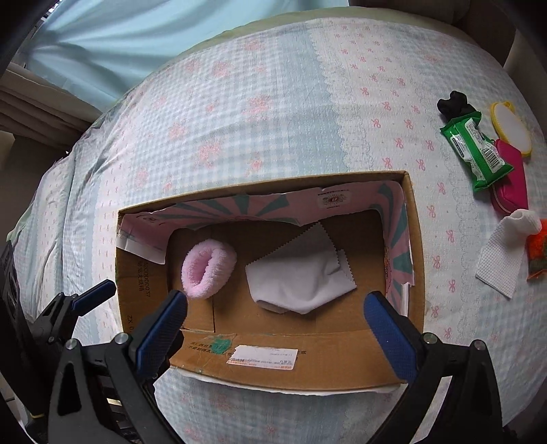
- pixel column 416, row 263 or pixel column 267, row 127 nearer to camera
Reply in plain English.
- The nearer one is pixel column 416, row 263.
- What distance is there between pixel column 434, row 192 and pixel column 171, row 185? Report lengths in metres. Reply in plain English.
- Around 0.393m, point to point.
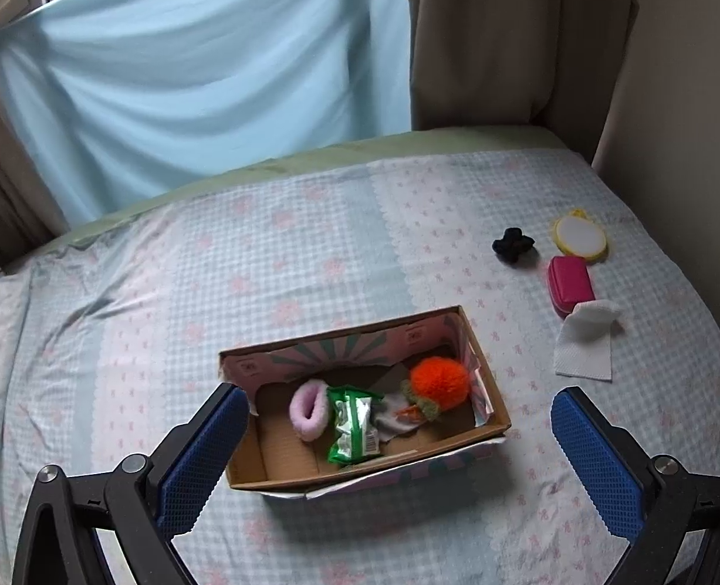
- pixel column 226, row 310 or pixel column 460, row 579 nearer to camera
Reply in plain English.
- The nearer one is pixel column 460, row 579.
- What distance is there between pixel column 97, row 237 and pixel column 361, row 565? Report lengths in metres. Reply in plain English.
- Around 0.925m, point to point.
